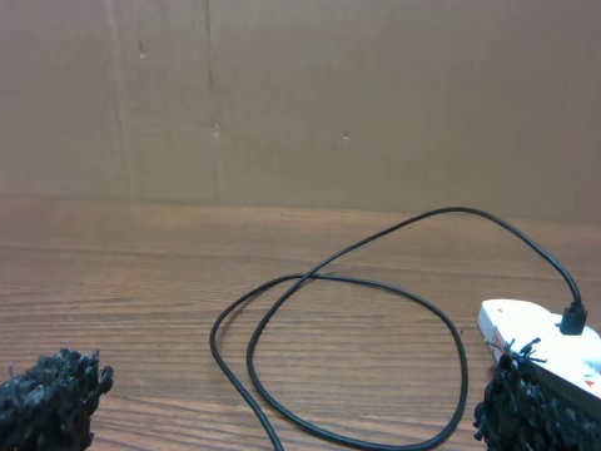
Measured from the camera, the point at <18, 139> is 62.9 centimetres away.
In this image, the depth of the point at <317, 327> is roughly 38.8 centimetres.
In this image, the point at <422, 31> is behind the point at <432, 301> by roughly 9.9 centimetres.
